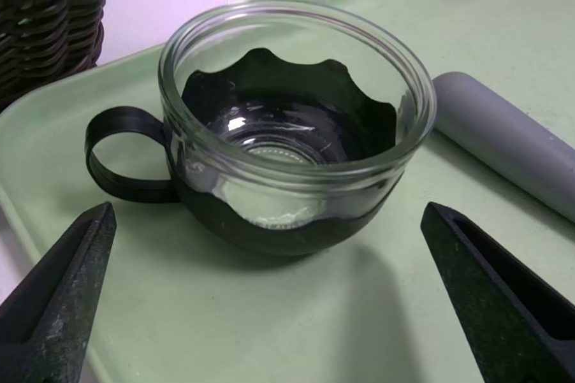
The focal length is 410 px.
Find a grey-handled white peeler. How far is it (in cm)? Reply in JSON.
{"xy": [480, 121], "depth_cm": 15.7}
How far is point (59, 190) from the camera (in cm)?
14.9
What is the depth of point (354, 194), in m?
0.11
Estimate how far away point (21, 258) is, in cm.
13.9
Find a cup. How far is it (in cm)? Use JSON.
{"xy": [299, 97], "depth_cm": 14.7}
